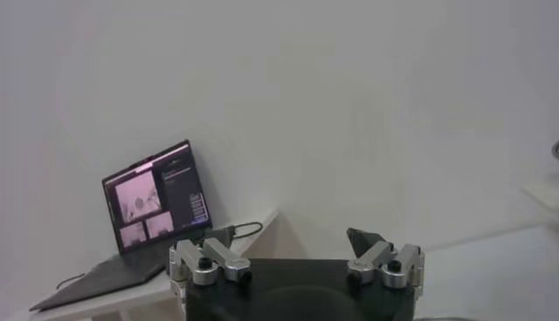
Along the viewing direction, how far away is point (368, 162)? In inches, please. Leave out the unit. 26.7
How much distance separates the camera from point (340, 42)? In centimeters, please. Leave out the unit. 67.2
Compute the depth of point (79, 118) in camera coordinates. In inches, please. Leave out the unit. 39.9
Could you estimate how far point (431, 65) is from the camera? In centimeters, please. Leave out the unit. 61.0
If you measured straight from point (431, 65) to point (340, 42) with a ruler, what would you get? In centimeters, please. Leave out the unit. 20.6
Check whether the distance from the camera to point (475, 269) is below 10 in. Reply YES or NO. NO
